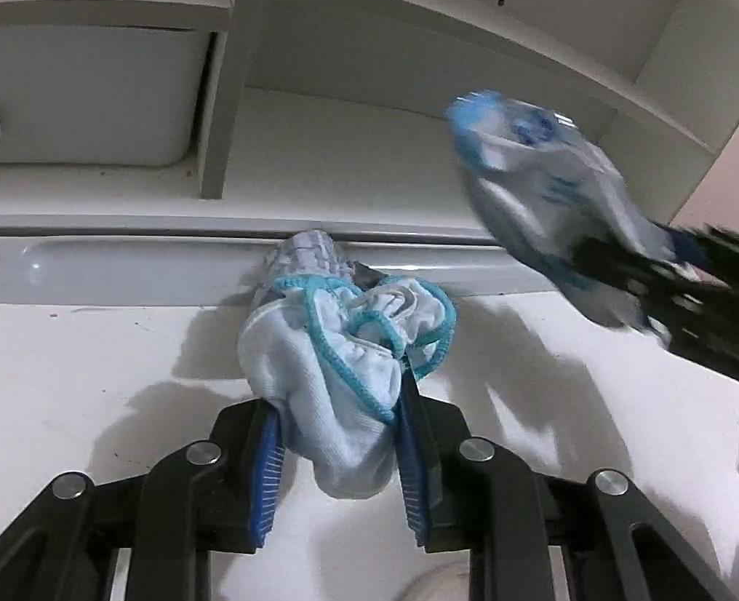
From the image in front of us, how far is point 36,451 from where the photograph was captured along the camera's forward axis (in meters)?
0.107

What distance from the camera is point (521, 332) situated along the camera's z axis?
231mm

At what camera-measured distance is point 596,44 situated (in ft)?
1.279

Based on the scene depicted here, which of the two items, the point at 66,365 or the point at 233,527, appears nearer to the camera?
the point at 233,527

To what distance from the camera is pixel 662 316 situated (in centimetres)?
15.0

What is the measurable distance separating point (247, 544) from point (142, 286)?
0.128 meters

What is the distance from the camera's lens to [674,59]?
14.10 inches

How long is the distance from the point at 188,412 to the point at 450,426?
9.2 cm

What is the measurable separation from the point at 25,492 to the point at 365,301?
0.120m

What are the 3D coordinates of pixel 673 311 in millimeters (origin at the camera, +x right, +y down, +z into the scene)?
(120, 7, 147)

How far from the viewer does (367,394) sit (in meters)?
0.101

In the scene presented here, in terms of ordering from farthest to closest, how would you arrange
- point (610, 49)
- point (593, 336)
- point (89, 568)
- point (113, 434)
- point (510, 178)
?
point (610, 49) → point (593, 336) → point (510, 178) → point (113, 434) → point (89, 568)

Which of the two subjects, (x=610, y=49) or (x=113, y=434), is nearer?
(x=113, y=434)

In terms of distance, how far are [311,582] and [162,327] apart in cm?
10.5

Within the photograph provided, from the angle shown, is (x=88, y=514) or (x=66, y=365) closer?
(x=88, y=514)

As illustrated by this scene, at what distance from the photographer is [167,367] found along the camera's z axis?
0.146 metres

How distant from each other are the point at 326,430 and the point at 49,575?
0.068 meters

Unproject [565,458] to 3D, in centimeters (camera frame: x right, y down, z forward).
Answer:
(9.1, 7.4, 18.4)

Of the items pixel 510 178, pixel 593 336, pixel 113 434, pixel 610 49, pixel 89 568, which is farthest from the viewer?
pixel 610 49

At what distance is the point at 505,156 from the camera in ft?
0.564

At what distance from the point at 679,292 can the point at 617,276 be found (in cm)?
2.8

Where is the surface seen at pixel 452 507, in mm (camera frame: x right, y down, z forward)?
(15, 36, 71)

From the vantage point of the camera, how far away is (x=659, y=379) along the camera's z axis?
0.254 metres
